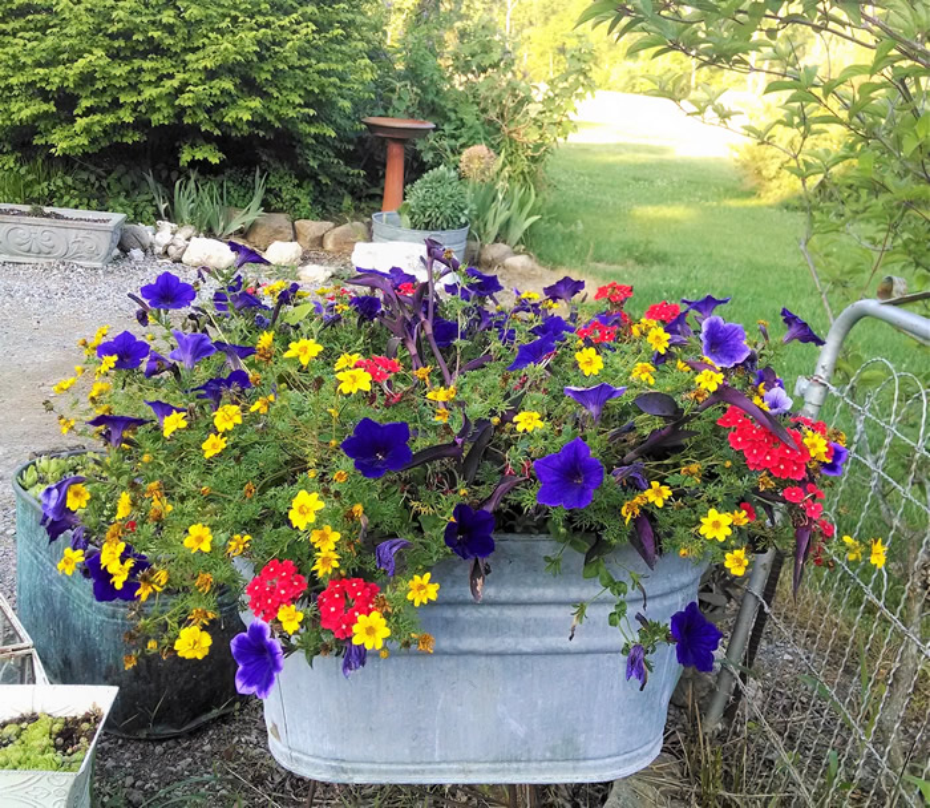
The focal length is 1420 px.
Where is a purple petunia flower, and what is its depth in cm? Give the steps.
Position in the image: (257, 659)
Edge pixels: (257, 618), (259, 698)
Size in pixels = √((259 - 257)² + (698 - 618)²) = 80 px
Actual size ≈ 10.1 cm
Depth = focal length · actual size / size in pixels = 1420 · 10.1 / 80 = 179.3 cm
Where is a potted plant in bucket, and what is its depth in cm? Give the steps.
Position in the image: (448, 508)
Edge pixels: (49, 495), (827, 521)
Size in pixels = √((827 - 49)² + (521 - 495)²) = 778 px
Actual size ≈ 103.0 cm
Depth = focal length · actual size / size in pixels = 1420 · 103.0 / 778 = 188.0 cm
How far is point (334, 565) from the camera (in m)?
1.78
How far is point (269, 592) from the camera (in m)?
1.78
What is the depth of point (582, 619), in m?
1.85
